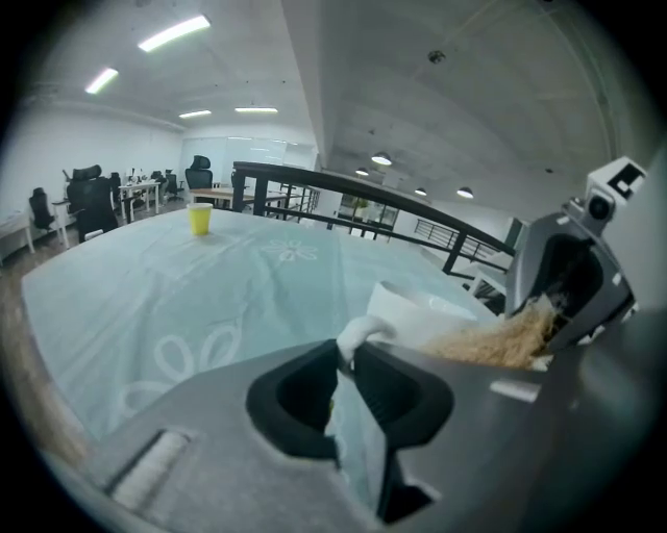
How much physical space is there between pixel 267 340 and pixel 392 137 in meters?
5.518

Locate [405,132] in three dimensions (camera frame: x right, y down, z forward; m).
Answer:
(1.807, -3.728, 3.431)

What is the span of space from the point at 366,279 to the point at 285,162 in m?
5.723

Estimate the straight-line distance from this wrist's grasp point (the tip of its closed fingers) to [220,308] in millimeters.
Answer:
177

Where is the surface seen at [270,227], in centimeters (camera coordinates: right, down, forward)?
(-26.7, -14.4, 55.5)

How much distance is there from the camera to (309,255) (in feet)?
1.331

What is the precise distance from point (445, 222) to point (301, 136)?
5235 mm

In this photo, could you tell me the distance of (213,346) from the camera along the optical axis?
4.94 inches

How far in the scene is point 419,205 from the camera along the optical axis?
0.870 metres

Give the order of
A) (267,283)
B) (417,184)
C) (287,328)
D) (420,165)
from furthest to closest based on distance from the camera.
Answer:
(417,184)
(420,165)
(267,283)
(287,328)

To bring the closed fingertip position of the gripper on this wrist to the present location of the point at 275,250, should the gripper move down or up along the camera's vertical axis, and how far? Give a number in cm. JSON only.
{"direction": "up", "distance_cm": 9.2}

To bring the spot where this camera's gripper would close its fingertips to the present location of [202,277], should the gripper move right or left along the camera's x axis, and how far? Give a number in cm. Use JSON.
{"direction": "left", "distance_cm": 23.8}

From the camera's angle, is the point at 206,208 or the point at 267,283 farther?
the point at 206,208

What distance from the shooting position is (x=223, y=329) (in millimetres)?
148

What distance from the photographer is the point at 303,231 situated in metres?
0.599

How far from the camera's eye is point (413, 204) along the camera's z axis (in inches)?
33.91

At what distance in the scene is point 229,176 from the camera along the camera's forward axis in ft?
13.467

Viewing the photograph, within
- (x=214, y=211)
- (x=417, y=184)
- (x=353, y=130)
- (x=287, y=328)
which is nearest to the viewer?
(x=287, y=328)

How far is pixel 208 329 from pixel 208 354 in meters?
0.034

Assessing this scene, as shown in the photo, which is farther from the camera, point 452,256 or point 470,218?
point 470,218

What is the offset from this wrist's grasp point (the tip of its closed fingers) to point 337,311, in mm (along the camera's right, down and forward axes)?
(-14, 18, 124)

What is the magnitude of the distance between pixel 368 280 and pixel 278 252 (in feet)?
0.754

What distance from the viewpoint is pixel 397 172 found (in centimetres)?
518.4

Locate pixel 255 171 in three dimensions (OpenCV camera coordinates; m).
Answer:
(-0.468, -0.519, 0.724)

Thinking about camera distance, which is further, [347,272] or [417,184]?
[417,184]

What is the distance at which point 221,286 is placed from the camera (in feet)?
0.685

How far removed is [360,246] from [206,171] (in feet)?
8.674
